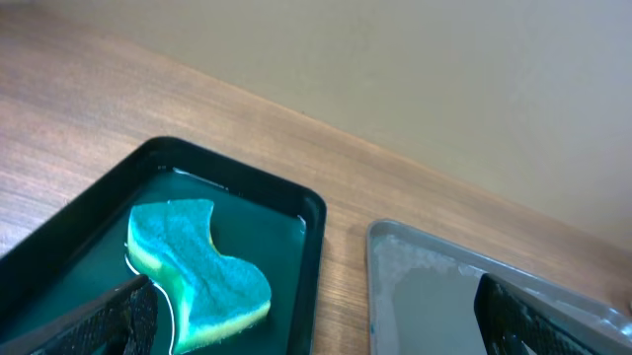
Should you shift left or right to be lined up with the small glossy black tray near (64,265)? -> left
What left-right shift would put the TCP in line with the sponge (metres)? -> 0.069 metres to the left
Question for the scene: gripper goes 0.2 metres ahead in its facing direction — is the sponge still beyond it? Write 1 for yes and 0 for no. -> 0
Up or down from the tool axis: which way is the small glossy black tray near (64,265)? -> down
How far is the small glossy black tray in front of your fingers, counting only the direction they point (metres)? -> 0.100 metres
